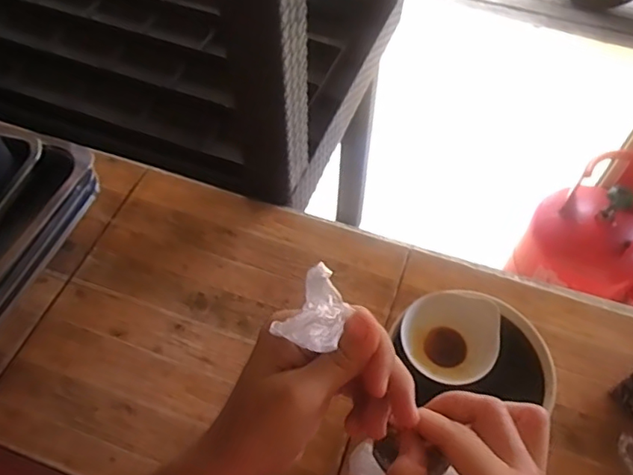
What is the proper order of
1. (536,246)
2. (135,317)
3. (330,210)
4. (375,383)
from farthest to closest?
(330,210) > (536,246) > (135,317) > (375,383)

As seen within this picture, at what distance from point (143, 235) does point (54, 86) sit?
0.51 m

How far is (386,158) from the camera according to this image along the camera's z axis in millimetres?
2075

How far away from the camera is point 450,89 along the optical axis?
2059 mm

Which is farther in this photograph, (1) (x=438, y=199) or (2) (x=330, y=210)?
(1) (x=438, y=199)

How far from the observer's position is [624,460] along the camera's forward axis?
0.57m

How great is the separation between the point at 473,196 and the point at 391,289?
57.90 inches

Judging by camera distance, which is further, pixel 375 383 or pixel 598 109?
pixel 598 109

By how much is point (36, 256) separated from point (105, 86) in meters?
0.44

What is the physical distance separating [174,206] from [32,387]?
11.00 inches

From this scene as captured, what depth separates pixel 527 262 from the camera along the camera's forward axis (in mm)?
1349

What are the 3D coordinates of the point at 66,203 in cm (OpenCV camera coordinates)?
(-30.6, -4.3, 67.9)

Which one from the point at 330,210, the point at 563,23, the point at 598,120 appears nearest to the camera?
the point at 330,210

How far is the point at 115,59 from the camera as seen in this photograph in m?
1.06

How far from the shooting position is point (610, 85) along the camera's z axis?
2.10 m

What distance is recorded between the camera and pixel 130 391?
0.64m

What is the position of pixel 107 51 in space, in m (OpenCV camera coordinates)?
(-0.401, -0.358, 1.057)

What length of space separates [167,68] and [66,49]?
0.711ft

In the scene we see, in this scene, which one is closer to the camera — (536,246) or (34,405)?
(34,405)

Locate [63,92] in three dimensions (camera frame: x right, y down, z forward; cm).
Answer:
(-48.2, -27.7, 104.9)

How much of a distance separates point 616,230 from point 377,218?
1013 mm

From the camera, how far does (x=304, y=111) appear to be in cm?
69.6

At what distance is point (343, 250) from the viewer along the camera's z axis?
738mm
